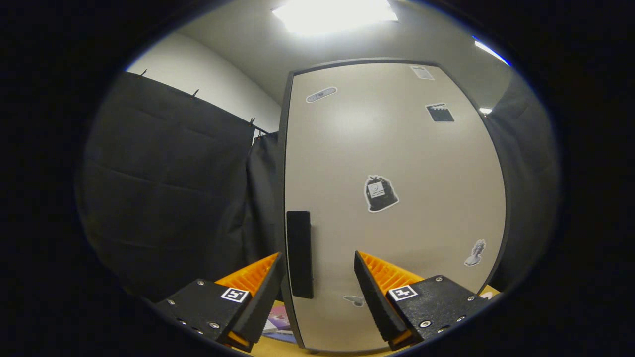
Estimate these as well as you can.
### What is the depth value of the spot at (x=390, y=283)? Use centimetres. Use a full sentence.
The photo places the spot at (x=390, y=283) at a depth of 7.9 cm.

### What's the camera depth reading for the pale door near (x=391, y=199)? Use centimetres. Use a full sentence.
The range from the camera to the pale door near (x=391, y=199) is 19.0 cm.

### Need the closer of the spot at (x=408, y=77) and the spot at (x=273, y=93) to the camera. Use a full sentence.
Measured from the camera, the closer of the spot at (x=408, y=77) and the spot at (x=273, y=93) is the spot at (x=408, y=77).

